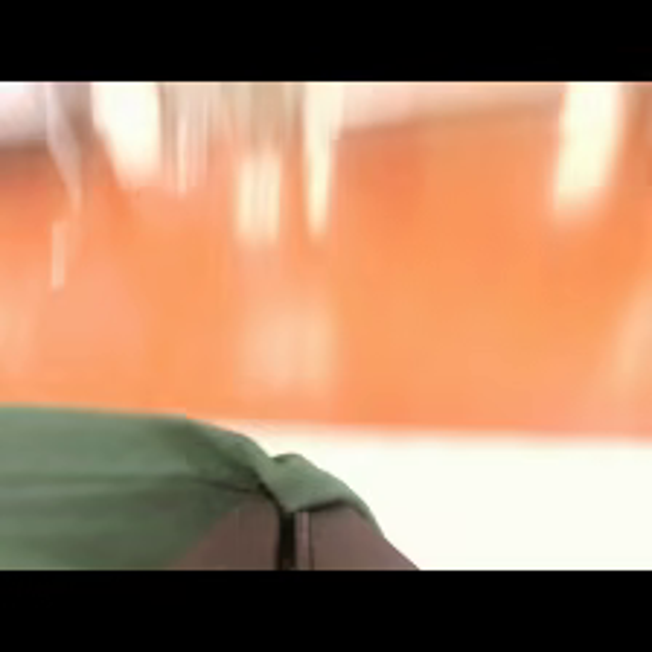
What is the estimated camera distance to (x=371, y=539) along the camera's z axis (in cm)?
15.1
